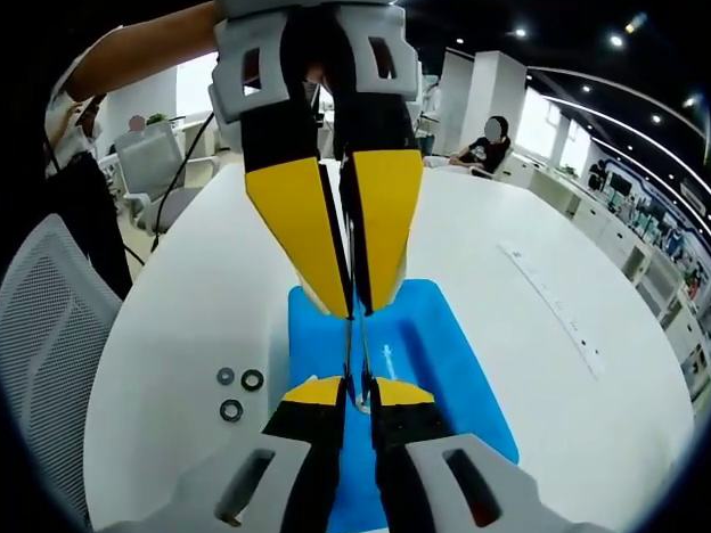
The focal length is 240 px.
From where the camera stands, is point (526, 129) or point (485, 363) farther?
point (526, 129)

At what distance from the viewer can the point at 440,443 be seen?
53 millimetres

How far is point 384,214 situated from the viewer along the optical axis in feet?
0.217

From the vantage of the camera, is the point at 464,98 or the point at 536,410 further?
the point at 464,98

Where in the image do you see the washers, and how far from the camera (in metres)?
[231,410], 0.141 metres

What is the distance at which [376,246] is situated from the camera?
6.8 cm

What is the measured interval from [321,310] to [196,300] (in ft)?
0.714

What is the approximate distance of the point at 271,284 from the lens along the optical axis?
252mm

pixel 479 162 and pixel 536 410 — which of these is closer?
pixel 536 410

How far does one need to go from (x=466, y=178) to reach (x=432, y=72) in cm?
124.1

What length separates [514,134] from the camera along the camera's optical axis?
3237 mm

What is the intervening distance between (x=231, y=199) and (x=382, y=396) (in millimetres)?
449

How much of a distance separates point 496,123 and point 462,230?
82.75 inches

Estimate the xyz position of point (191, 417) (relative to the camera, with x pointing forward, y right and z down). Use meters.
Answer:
(0.126, -0.127, 0.115)

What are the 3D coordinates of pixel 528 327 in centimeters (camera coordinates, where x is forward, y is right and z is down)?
(23.3, 21.0, 7.4)

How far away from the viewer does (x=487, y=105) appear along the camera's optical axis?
9.534 feet

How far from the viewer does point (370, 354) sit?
0.194m

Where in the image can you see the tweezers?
[356, 351]

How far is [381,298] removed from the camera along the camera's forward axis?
0.071 m
